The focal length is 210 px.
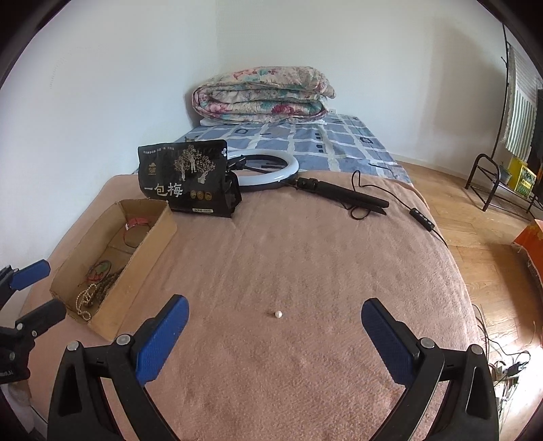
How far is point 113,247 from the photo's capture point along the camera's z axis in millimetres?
341

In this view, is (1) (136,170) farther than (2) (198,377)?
Yes

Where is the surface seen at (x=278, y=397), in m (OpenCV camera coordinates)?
(0.006, 0.177, 0.180)

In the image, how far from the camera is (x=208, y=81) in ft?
2.703

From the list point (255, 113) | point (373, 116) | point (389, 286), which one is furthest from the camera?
point (373, 116)

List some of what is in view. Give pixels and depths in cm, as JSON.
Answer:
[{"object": "pink fleece blanket", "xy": [305, 244], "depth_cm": 34.6}]

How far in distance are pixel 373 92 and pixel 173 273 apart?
5.254 ft

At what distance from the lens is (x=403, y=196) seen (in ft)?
1.470

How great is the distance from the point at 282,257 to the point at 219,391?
0.708ft

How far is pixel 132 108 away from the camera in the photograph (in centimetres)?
56.4

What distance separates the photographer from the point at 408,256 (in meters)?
0.315

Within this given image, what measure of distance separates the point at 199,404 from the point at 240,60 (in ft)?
5.583

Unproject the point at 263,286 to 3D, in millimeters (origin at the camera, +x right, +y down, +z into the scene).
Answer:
(-13, 71, 289)

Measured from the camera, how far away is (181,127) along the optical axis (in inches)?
36.83

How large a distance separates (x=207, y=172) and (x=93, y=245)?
284mm

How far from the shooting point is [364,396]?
0.169 m

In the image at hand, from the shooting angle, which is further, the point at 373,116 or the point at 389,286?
the point at 373,116

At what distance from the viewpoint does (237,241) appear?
0.354m
